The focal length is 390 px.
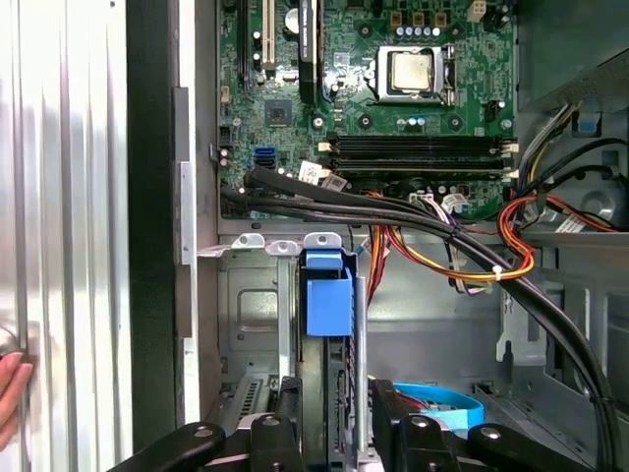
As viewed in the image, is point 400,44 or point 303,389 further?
point 400,44

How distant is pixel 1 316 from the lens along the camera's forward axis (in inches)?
12.98

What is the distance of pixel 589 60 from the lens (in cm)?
24.9

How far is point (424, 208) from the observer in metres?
0.289

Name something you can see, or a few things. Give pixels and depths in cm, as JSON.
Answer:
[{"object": "metal drive cage", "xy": [251, 315], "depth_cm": 33.2}]

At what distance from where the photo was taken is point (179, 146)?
6.50 inches

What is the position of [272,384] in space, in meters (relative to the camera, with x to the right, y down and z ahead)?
(-0.034, 0.115, 0.310)

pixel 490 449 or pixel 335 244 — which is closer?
pixel 490 449

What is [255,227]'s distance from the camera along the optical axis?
12.72 inches

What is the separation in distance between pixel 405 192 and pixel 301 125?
100mm

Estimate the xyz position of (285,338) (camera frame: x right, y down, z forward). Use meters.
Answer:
(-0.014, 0.046, 0.183)

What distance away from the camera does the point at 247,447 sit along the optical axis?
4.00 inches

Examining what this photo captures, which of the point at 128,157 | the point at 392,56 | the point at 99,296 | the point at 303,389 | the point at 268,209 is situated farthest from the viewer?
the point at 99,296

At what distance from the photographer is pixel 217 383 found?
301 millimetres

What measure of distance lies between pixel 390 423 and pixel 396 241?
0.521ft

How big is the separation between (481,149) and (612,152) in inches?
4.95

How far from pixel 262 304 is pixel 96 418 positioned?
17.9cm

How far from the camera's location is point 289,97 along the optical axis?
316 millimetres
